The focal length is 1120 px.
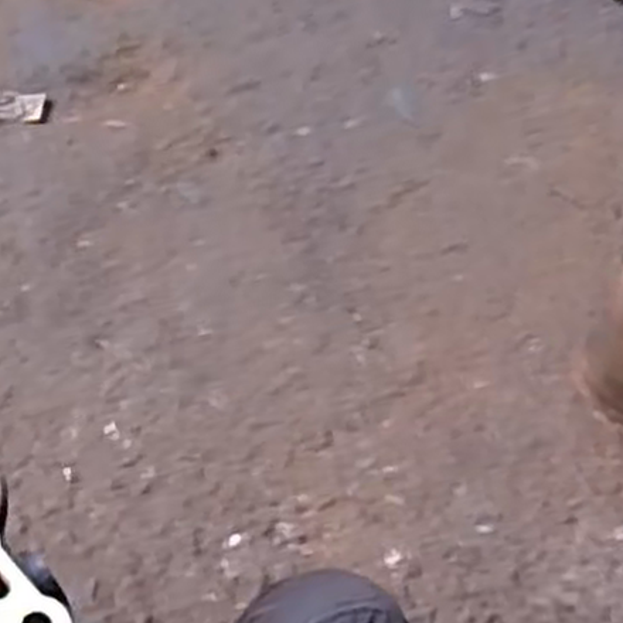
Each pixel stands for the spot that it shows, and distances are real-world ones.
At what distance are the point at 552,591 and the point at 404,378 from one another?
0.948ft

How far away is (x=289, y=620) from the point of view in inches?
24.86

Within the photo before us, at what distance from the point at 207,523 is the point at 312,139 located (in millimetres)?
613

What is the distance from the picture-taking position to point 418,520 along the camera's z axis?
3.943 ft

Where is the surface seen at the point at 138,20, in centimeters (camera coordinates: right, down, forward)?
(-25.8, -42.9, 163.7)

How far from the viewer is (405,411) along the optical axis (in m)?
1.280

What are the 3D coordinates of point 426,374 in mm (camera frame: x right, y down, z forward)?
(132, 74, 1320)

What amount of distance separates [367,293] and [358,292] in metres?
0.011

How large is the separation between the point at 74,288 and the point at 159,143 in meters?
0.282

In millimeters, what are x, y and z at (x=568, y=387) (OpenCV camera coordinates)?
(297, 89, 1339)

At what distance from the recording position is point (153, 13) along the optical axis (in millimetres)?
1649

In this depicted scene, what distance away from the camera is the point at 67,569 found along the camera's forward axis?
3.675 feet

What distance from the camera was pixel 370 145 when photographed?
155.5 cm

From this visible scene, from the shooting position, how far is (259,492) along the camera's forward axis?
1.171 meters

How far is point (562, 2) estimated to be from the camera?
182.0 centimetres

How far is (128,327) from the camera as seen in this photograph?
1.286 m

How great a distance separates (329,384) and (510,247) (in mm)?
338
